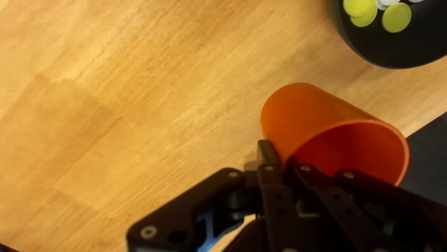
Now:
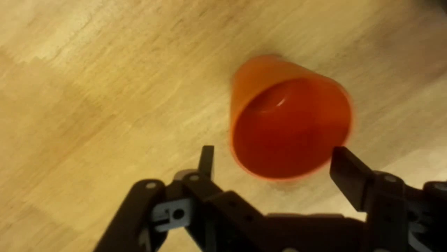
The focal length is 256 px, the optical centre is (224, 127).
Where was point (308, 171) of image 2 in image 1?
moved
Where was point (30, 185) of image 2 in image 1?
[58, 174]
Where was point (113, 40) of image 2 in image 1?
[120, 63]
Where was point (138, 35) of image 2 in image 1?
[137, 60]
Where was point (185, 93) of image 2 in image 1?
[173, 98]
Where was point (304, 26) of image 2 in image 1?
[254, 48]
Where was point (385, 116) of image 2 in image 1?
hidden
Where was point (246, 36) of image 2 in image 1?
[214, 56]
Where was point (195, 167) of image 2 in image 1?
[184, 154]
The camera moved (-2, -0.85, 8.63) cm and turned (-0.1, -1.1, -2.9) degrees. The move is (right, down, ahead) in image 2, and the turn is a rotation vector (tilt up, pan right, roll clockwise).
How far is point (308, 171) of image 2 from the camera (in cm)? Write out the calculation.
Match in image 1: it moved, so can't triangulate
Depth ≈ 16.6 cm
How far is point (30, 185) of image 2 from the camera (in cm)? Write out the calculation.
Match in image 1: (58, 174)
Lens distortion: small
Without the rotation = (58, 174) rotated by (0.1, 1.1, 2.9) degrees = (63, 165)
Disparity in x = 63 - 30 = 33 px
Pixels from centre = 63 - 224 = -161 px
Depth = (focal length · move right - pixels from centre · move ahead) / disparity = (256 · (-2) - (-161) · 8.63) / 33 = (-512 - (-1389.43)) / 33 = 877.43 / 33 = 26.6 cm
